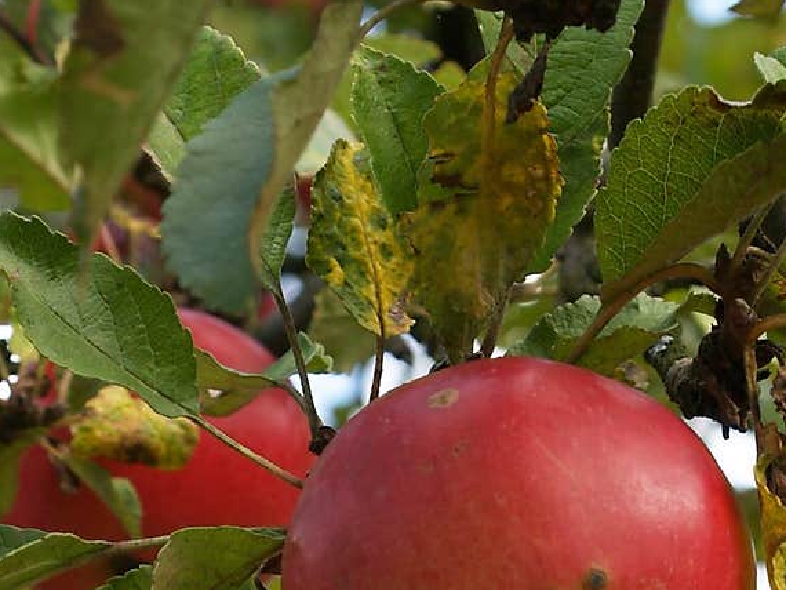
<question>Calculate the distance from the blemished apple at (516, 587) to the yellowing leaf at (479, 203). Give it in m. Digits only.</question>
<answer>0.073</answer>
